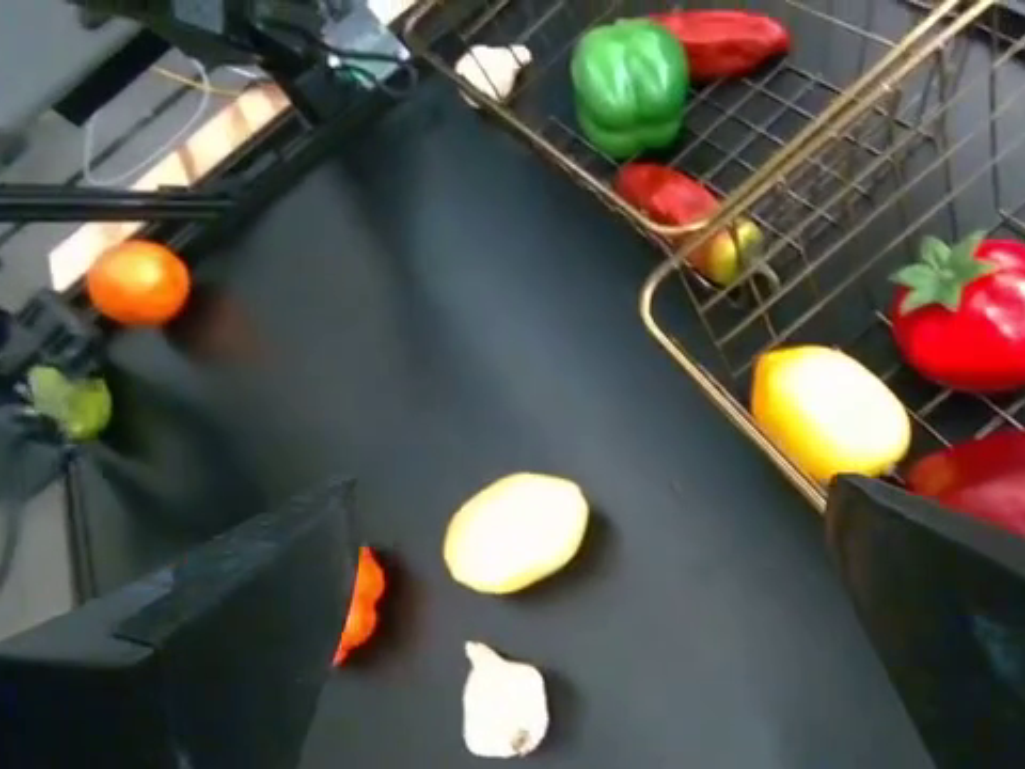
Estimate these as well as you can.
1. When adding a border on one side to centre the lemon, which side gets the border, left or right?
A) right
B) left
A) right
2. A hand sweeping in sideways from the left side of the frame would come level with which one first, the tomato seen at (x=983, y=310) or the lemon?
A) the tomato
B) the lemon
B) the lemon
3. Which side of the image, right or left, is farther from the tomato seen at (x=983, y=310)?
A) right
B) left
B) left
